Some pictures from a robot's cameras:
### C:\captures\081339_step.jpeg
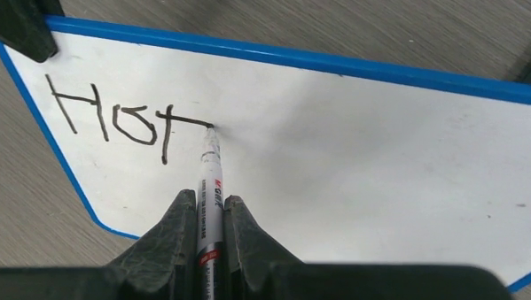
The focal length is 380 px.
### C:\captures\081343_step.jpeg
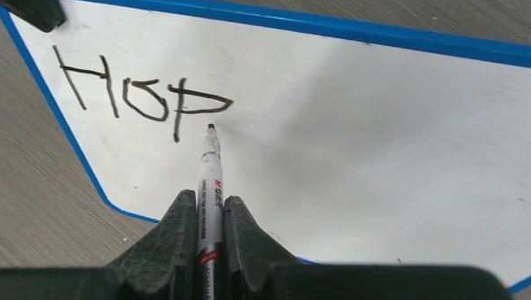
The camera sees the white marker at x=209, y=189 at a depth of 14.0 centimeters.
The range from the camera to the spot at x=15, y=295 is 3.1 centimeters.
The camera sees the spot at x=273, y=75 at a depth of 15.8 centimeters.
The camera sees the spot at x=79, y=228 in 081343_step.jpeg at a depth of 34.5 centimeters.
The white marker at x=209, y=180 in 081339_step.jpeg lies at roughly 14.6 centimeters from the camera.
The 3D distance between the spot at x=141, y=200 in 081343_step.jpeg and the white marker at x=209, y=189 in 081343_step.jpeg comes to 16.5 centimeters.
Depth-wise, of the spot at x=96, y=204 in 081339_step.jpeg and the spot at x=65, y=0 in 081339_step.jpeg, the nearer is the spot at x=96, y=204 in 081339_step.jpeg.
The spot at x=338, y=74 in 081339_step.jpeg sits 14.8 centimeters from the camera.
